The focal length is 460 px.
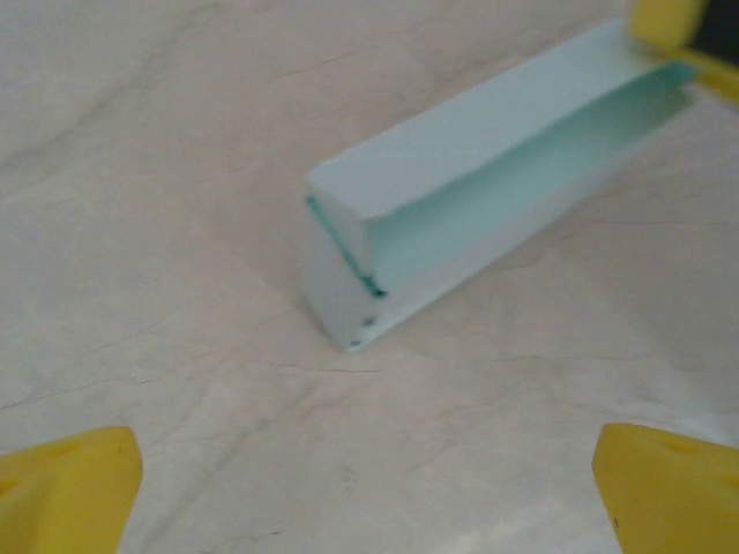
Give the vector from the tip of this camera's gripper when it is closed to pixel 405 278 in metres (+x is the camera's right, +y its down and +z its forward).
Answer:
(0.012, -0.035, 0.044)

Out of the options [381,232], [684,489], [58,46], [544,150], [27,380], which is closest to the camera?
[684,489]

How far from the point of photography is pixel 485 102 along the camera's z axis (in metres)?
0.139

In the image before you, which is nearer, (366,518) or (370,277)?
(370,277)

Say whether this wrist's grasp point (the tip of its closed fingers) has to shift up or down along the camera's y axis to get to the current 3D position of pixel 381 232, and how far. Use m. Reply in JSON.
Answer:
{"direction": "up", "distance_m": 0.049}

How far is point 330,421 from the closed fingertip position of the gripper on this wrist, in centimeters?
13.4

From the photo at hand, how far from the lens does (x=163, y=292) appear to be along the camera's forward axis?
22.1 centimetres

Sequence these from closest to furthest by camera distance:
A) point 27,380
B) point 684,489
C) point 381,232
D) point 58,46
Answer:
1. point 684,489
2. point 381,232
3. point 27,380
4. point 58,46

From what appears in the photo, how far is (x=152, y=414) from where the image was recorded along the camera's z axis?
8.19 inches

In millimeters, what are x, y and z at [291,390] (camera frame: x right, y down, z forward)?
(-35, 55, 221)

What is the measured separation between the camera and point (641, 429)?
0.276 feet

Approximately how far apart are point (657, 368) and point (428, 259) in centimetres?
20.0

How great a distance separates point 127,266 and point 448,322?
6.52 inches

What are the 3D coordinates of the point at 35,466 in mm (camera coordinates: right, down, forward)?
(-53, 31, 73)

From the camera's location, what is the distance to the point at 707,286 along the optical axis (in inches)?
10.92

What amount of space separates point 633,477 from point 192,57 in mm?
276

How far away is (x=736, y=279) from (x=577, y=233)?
0.363ft

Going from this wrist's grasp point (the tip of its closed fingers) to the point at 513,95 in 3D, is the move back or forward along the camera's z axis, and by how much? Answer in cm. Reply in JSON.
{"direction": "forward", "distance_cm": 4.7}

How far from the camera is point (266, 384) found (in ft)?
0.721

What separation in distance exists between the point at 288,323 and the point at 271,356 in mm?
18

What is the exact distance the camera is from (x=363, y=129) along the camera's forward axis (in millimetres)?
261

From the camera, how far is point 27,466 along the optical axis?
73 millimetres

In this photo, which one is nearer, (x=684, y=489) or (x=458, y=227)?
(x=684, y=489)

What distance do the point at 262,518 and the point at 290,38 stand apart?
25.9cm

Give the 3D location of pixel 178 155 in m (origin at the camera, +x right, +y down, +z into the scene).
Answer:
(-0.098, -0.065, 0.238)

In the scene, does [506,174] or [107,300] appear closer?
[506,174]

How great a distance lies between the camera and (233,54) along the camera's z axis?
0.844ft
